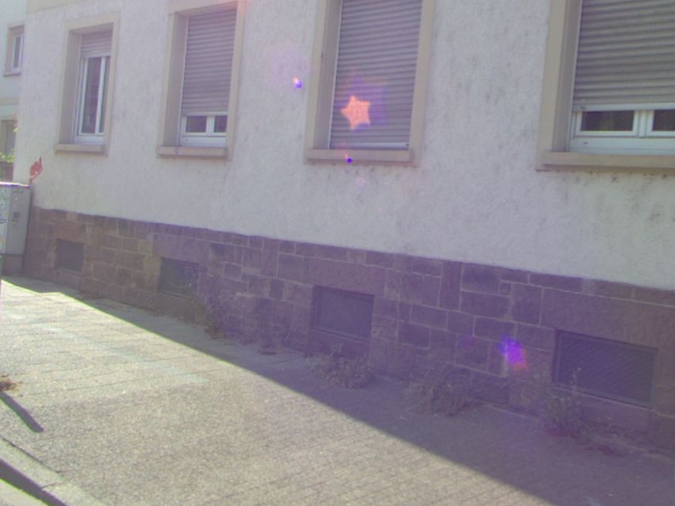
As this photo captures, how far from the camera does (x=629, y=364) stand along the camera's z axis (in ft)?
18.3

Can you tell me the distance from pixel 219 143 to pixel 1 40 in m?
22.4

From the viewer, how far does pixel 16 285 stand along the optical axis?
11.3 m

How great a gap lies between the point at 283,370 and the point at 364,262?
1.17 metres

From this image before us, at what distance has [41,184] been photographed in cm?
1229

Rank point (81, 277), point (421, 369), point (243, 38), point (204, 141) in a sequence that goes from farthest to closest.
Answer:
point (81, 277) → point (204, 141) → point (243, 38) → point (421, 369)

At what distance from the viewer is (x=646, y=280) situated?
18.0 feet

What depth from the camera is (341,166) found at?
7.71 meters

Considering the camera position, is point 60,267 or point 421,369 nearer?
point 421,369

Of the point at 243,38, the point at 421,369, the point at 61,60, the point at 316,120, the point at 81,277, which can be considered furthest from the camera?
the point at 61,60

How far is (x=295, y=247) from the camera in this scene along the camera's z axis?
26.5 feet

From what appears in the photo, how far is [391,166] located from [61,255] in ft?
20.5

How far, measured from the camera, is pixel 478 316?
6471 millimetres

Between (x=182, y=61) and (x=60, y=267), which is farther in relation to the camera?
(x=60, y=267)

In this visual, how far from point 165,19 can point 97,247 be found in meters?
2.96

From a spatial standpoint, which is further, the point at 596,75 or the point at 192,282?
the point at 192,282

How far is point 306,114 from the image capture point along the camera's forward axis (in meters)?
8.11

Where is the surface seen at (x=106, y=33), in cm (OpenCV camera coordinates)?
(-310, -287, 1138)

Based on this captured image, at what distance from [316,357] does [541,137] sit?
9.29 ft

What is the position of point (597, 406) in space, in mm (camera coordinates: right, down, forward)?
(1850, 1049, 5698)

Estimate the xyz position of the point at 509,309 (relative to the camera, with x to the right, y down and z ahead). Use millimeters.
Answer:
(1340, 421, 6242)

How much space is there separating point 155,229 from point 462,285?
4.63 meters

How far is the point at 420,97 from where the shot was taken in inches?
276
